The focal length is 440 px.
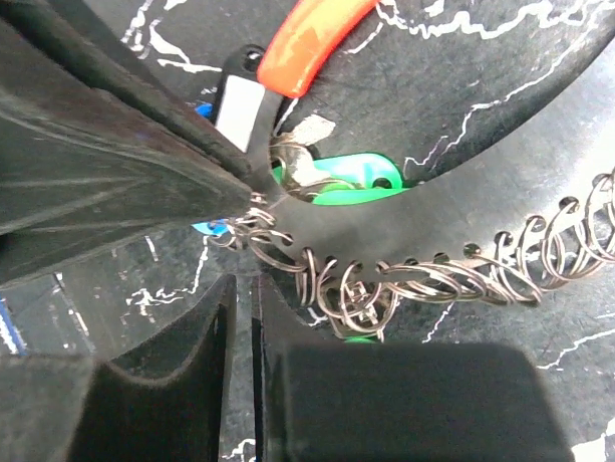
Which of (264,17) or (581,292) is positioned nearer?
(581,292)

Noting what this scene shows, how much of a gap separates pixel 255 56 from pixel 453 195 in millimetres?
80

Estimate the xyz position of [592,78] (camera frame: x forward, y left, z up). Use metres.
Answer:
(0.109, -0.067, 0.036)

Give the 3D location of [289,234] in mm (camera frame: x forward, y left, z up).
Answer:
(148, 6, -1)

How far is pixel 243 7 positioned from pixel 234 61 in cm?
1.8

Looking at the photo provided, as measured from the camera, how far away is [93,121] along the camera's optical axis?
3.22 inches

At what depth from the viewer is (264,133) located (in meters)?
0.147

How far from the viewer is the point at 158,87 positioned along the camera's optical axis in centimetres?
10.6

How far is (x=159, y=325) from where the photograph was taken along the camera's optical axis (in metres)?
0.195

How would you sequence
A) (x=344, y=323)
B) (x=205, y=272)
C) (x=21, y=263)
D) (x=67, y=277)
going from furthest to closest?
(x=67, y=277) → (x=205, y=272) → (x=344, y=323) → (x=21, y=263)

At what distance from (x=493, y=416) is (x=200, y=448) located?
43 mm

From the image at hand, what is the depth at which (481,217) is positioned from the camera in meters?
0.124

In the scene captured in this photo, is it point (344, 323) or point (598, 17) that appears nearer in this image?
point (598, 17)

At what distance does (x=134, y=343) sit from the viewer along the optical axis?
205 mm

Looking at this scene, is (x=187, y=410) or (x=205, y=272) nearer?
(x=187, y=410)

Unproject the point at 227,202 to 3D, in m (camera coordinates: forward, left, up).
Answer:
(0.122, 0.023, 0.008)

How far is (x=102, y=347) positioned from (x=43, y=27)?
0.176 m

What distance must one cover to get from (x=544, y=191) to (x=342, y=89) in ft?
0.209

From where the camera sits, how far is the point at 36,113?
0.068m

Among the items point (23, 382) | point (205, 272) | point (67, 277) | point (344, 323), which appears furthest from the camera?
point (67, 277)

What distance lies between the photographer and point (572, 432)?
5.20 inches

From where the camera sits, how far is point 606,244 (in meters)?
0.118

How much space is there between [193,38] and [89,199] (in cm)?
8.5
